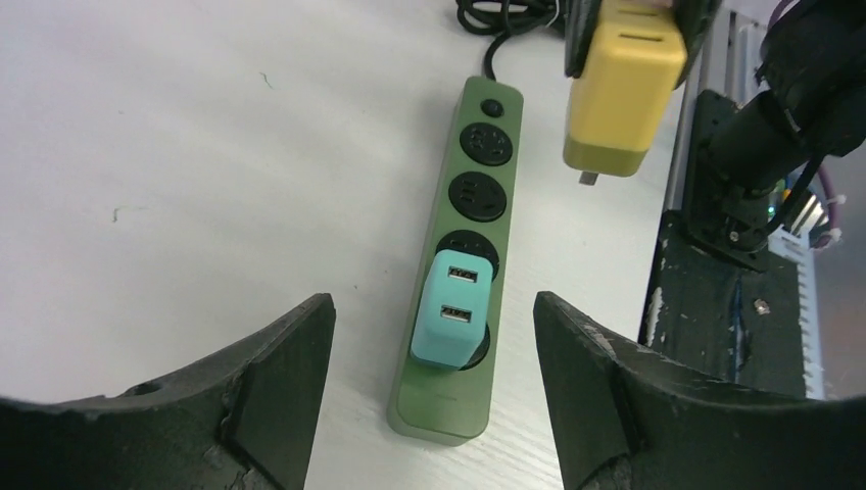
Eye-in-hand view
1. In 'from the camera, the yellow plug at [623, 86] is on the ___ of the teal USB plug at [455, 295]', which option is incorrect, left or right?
left
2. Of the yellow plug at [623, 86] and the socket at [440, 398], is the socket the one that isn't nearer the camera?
yes
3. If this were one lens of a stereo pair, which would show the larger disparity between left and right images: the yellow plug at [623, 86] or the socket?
the yellow plug
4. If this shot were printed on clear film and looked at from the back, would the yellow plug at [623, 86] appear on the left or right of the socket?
left
